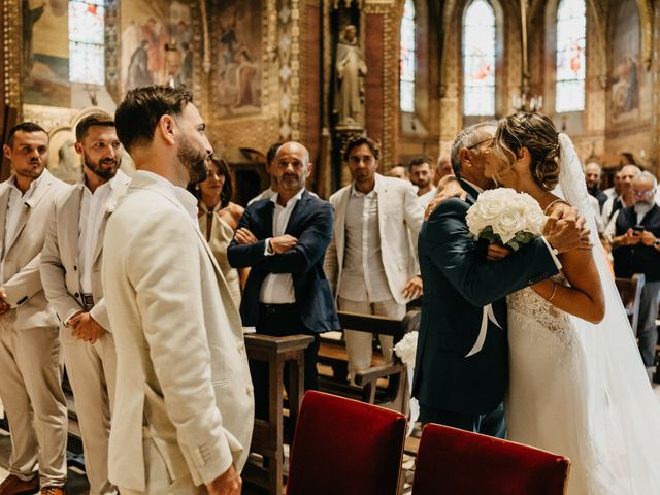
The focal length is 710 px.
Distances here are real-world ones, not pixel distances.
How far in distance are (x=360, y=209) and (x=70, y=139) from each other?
30.5ft

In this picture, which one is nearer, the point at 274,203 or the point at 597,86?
the point at 274,203

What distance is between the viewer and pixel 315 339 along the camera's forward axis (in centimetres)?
378

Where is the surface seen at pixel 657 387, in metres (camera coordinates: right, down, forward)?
(2.62, 1.12, 5.70)

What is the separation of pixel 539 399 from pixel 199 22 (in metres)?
14.2

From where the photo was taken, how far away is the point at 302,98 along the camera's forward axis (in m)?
13.0

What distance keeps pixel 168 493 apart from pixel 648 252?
5.26m

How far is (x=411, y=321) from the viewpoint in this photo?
12.3ft

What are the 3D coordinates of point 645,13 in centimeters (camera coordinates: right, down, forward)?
(668, -495, 1512)

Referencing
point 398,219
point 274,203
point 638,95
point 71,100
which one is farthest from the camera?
point 638,95

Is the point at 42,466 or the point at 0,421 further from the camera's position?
the point at 0,421

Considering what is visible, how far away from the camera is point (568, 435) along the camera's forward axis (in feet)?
7.67

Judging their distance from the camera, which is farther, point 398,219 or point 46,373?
point 398,219

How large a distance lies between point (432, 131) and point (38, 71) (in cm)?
925

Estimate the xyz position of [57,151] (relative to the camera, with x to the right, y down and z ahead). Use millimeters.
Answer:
(-4699, -1661, 12289)

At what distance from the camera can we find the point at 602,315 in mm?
2174

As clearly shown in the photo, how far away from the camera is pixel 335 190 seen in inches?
520

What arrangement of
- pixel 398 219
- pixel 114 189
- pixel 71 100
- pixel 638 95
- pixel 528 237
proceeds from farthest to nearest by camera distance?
pixel 638 95 → pixel 71 100 → pixel 398 219 → pixel 114 189 → pixel 528 237

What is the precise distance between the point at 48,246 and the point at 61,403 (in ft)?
2.76

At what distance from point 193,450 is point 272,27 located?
41.4 ft

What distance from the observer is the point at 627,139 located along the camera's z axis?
53.0 feet

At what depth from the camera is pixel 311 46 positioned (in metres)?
13.1

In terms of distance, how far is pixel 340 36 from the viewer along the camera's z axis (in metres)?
13.1
